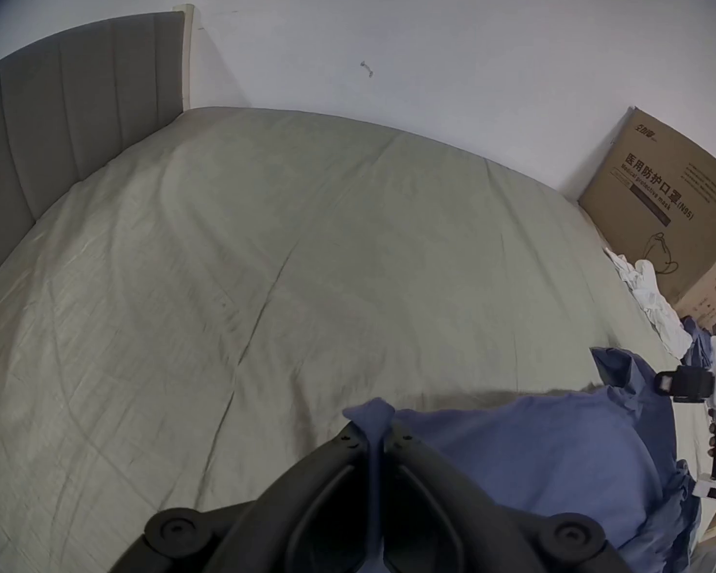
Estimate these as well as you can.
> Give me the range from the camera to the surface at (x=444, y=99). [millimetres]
706 mm
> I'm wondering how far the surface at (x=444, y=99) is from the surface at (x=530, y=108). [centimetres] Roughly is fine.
30 cm
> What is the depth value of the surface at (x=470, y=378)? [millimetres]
242 mm
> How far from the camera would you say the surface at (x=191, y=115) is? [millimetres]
656 mm
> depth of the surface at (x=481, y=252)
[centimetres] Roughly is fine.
39 cm
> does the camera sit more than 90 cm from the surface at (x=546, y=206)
No
